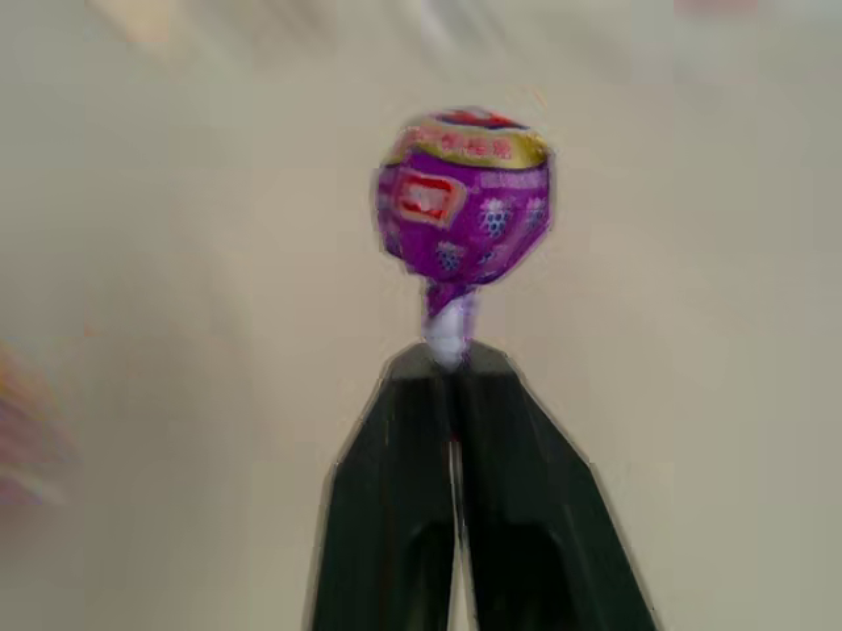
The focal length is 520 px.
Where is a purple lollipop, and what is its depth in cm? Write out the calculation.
Pixel: (463, 199)
Endpoints: (378, 175), (515, 266)
Size in the image = √((515 − 378)² + (266 − 175)²) = 164 px
Real size ≈ 2.6 cm
Distance = focal length × real size / size in the image = 520 × 2.6 / 164 = 8.2 cm
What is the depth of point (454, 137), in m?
0.080
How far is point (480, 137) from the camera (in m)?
0.080
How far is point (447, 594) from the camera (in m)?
0.064
